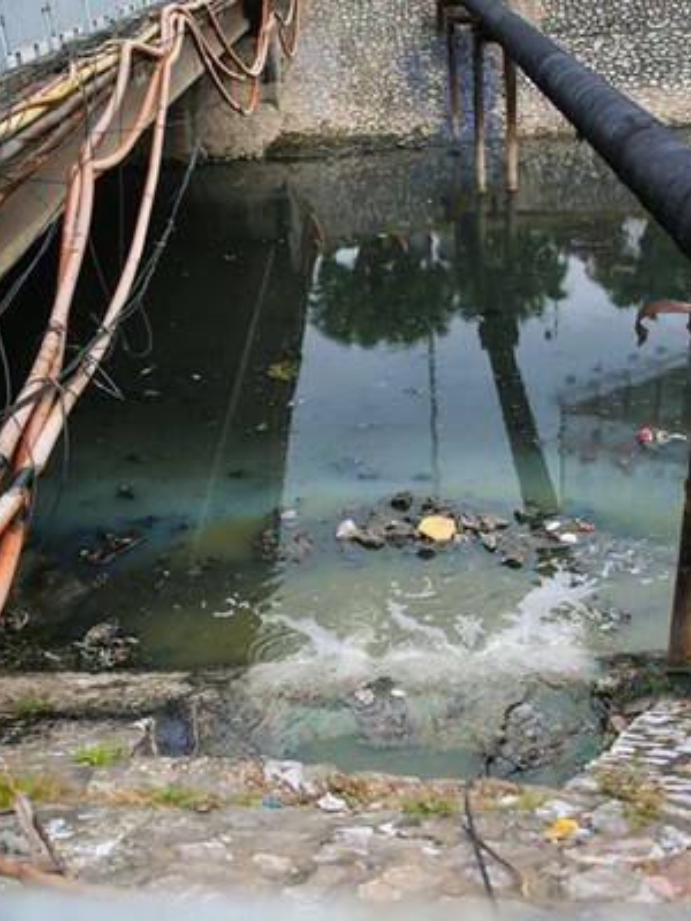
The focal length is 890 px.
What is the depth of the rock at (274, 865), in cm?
286.1
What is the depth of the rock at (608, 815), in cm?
316.8
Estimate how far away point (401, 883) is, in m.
2.69
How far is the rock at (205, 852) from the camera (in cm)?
297.6
